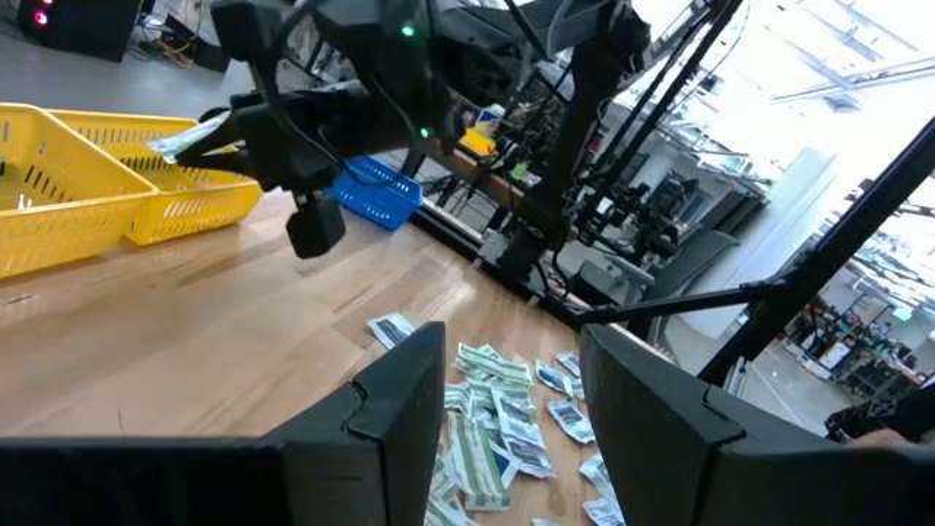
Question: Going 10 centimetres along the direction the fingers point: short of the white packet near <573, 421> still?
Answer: Yes.

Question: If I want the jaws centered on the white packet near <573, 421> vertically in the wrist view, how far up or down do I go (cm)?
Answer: 26.6 centimetres down.

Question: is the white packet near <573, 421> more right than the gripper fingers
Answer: Yes.

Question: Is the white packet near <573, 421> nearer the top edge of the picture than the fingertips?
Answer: No.

